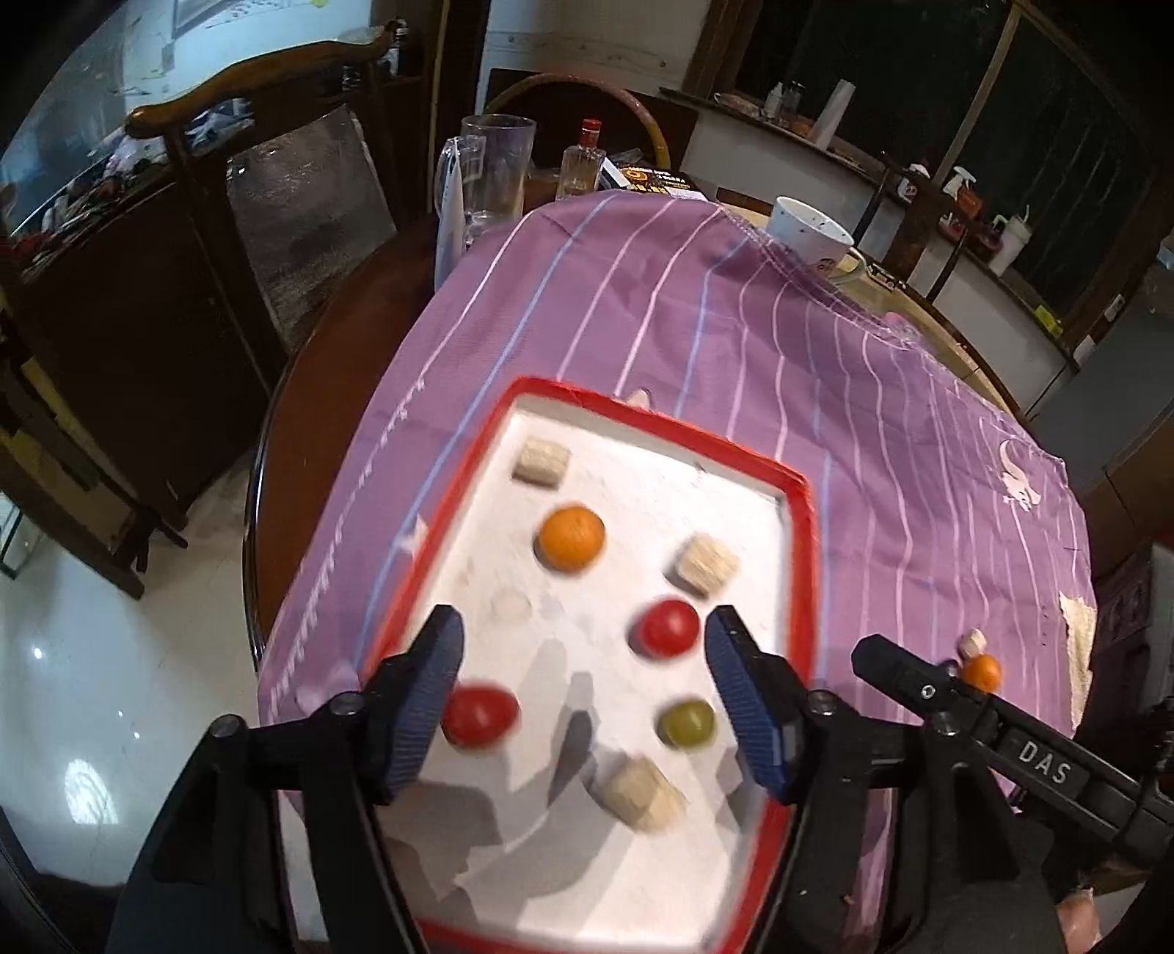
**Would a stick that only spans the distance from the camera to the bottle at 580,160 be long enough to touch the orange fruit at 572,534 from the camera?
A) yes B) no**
A

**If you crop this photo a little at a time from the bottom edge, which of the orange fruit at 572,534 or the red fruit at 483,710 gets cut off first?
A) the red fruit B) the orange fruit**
A

